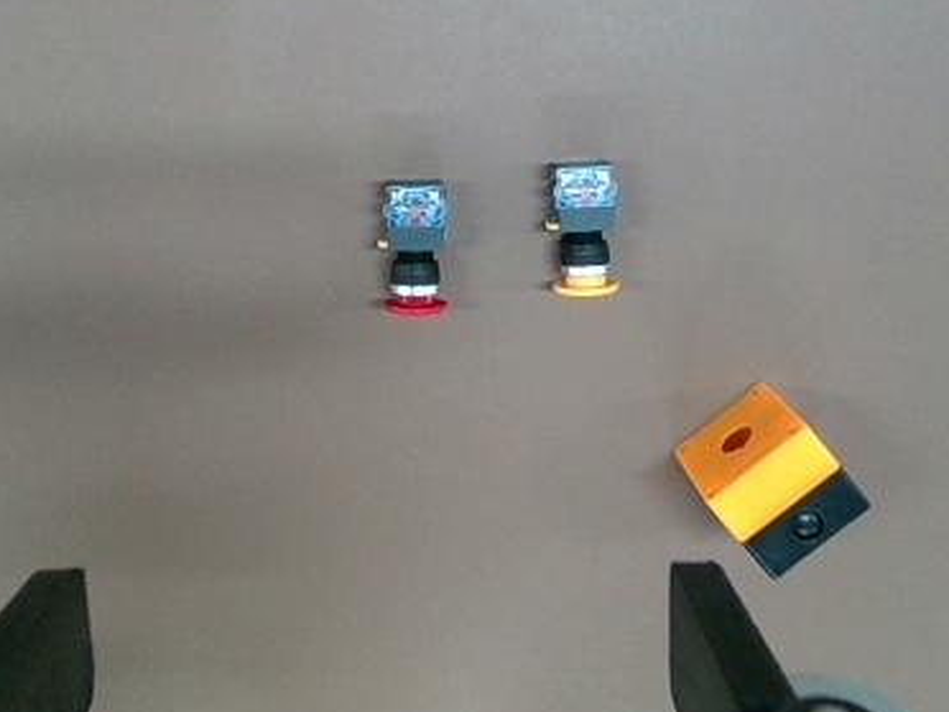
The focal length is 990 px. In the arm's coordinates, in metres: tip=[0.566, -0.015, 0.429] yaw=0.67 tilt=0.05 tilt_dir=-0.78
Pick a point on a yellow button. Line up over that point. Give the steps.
Yellow button: pixel (585, 233)
Going straight down, the gripper lands at: (414, 212)
Offset right in the image ≈ 0.099 m
Offset up in the image ≈ -0.015 m
Image right, in the arm's axes = (cos(yaw), sin(yaw)) = (cos(0.67), sin(0.67)) = (0.784, 0.621)
Image up, in the arm's axes = (-sin(yaw), cos(yaw)) = (-0.621, 0.784)
Move = offset right · image right + offset up · image up = 0.099 · (0.784, 0.621) + (-0.015) · (-0.621, 0.784) = (0.087, 0.050) m
Target = tip + move = (0.566, -0.015) + (0.087, 0.050) = (0.653, 0.035) m
Length of the move = √(0.087² + 0.050²) = 0.100 m
Lined up before moving (within 0.02 m)? 0.100 ≥ 0.02, so no
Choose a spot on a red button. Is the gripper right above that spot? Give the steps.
Red button: pixel (417, 243)
Going straight down, the gripper lands at: (414, 212)
Offset right in the image ≈ 0.001 m
Offset up in the image ≈ -0.018 m
Image right, in the arm's axes = (cos(yaw), sin(yaw)) = (cos(0.67), sin(0.67)) = (0.784, 0.621)
Image up, in the arm's axes = (-sin(yaw), cos(yaw)) = (-0.621, 0.784)
Move = offset right · image right + offset up · image up = 0.001 · (0.784, 0.621) + (-0.018) · (-0.621, 0.784) = (0.012, -0.013) m
Target = tip + move = (0.566, -0.015) + (0.012, -0.013) = (0.578, -0.028) m
Length of the move = √(0.012² + (-0.013)²) = 0.018 m
Lined up (within 0.02 m)? 0.018 < 0.02, so yes
